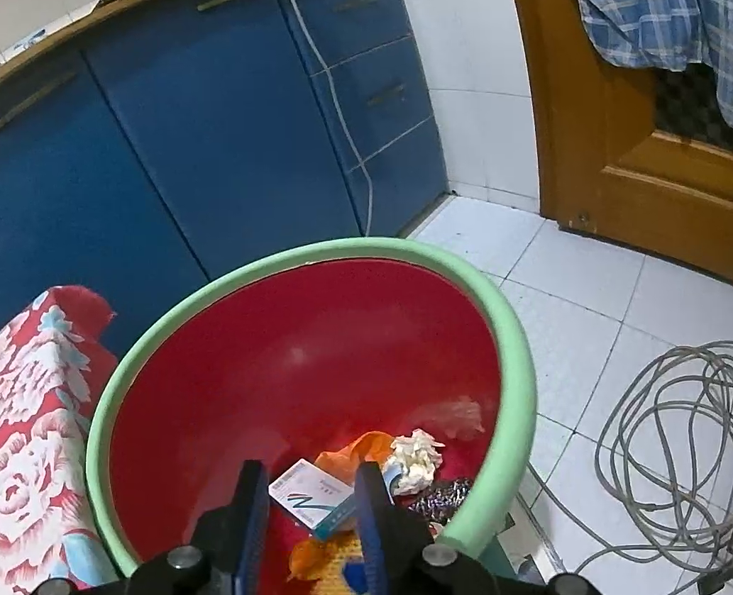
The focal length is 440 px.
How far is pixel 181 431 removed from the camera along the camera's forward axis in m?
0.29

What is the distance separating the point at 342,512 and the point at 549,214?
3.345ft

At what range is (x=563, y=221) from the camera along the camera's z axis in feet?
3.41

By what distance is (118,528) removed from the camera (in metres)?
0.17

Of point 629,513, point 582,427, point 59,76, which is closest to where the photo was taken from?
point 59,76

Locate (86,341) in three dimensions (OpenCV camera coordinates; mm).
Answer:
(-253, 33, 338)

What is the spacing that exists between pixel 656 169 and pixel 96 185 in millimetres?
1067

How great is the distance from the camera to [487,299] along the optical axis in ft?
0.67

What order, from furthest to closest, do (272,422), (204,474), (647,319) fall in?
(647,319) > (272,422) > (204,474)

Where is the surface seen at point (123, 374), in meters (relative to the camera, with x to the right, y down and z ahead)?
(-0.155, 0.046, 0.246)

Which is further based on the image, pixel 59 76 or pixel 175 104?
pixel 175 104

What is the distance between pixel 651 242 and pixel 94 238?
1.15 m

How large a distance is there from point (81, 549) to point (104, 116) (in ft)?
1.99

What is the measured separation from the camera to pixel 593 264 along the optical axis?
96.8 centimetres

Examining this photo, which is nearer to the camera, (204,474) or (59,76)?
(204,474)

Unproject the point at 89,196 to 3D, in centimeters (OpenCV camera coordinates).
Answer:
(-40.4, -16.7, 54.7)

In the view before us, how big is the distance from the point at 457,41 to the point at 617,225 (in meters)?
0.59

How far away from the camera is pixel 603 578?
0.48m

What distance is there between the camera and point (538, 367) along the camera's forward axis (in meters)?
0.80

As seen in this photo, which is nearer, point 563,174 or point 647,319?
point 647,319

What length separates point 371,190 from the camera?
1.02 metres

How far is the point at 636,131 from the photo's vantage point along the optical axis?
0.76 m

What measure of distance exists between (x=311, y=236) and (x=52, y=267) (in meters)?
0.53
